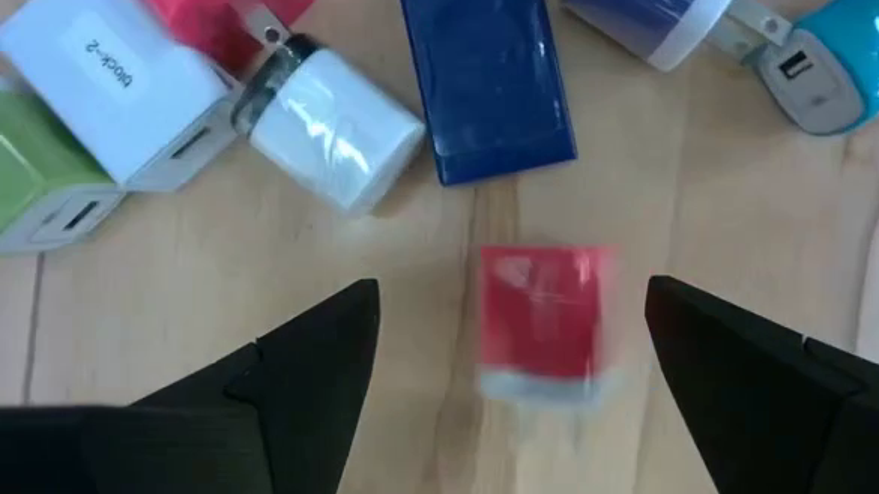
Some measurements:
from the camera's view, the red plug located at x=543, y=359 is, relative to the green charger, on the right.
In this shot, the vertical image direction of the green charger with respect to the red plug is up.
